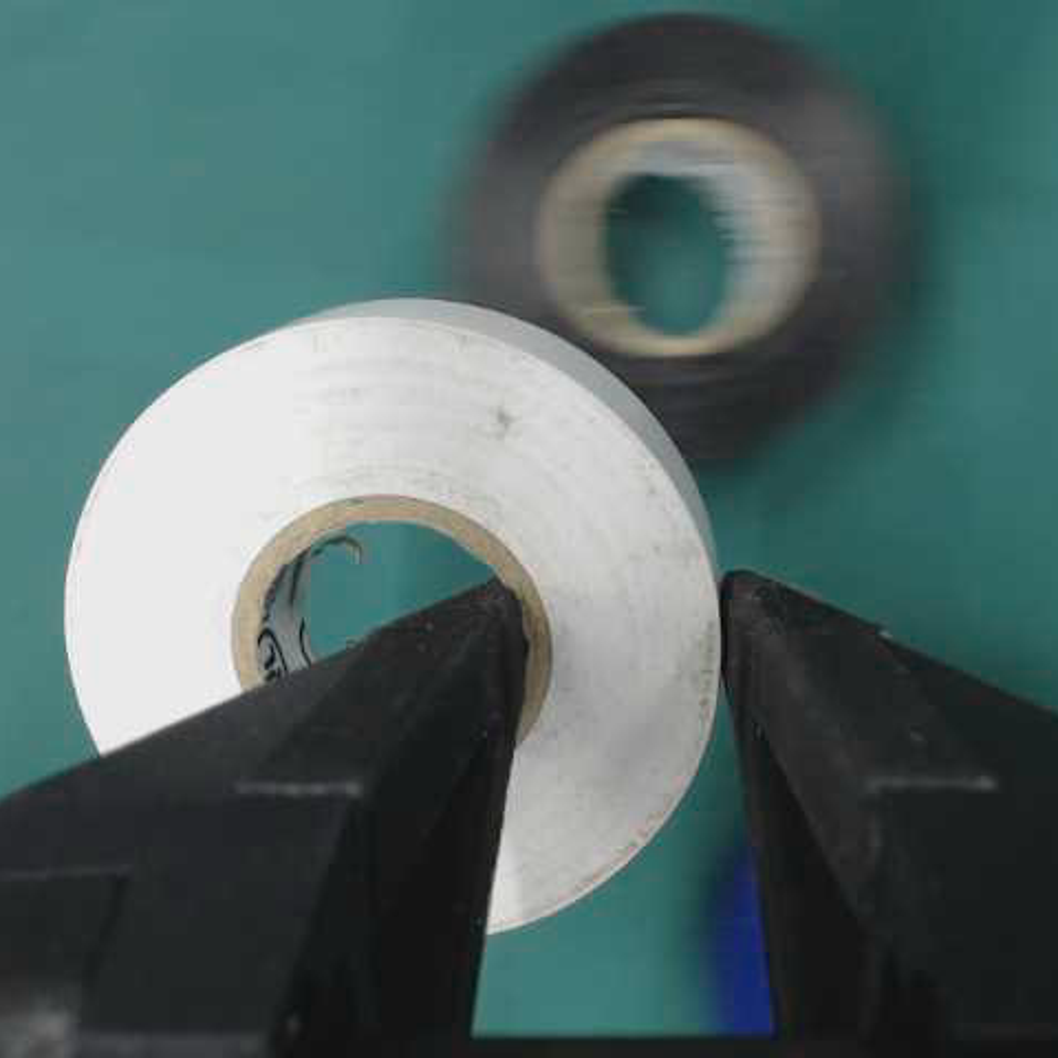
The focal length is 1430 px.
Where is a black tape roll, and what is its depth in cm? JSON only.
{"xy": [732, 104], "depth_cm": 21.7}
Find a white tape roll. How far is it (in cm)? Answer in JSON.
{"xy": [444, 417], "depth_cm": 13.1}
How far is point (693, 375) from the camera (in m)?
0.214
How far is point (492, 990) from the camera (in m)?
0.230
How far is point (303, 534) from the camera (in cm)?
13.5
